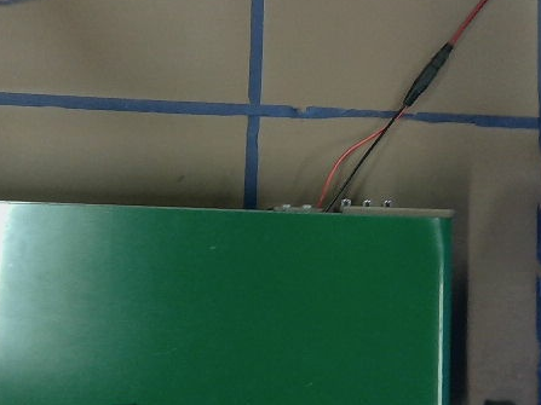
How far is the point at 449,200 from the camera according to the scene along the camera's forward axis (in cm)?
45.5

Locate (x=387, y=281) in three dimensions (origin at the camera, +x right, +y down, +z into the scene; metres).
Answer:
(0.079, 0.053, 0.378)

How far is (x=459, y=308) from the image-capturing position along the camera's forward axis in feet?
1.477

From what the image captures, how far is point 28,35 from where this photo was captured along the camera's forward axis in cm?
44.3

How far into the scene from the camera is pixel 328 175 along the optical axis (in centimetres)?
45.0

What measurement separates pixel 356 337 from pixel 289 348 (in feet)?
0.148

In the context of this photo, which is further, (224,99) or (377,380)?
(224,99)

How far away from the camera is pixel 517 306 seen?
45.3 cm

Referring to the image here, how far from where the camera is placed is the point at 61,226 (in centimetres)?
36.7

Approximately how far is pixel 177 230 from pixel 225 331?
7.4cm

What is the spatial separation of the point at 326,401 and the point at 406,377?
0.184 feet

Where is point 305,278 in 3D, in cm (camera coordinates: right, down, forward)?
(2.3, 5.1, 37.5)

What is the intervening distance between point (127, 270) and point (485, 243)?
11.07 inches

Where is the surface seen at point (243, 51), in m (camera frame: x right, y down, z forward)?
(-0.021, -0.121, 0.452)

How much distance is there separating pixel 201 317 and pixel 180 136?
0.152 meters

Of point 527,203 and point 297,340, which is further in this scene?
point 527,203

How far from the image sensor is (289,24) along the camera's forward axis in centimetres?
45.5

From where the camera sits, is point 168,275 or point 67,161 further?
point 67,161

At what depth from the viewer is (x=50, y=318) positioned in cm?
36.5

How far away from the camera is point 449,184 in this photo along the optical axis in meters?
0.455

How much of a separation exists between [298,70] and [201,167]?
0.360ft
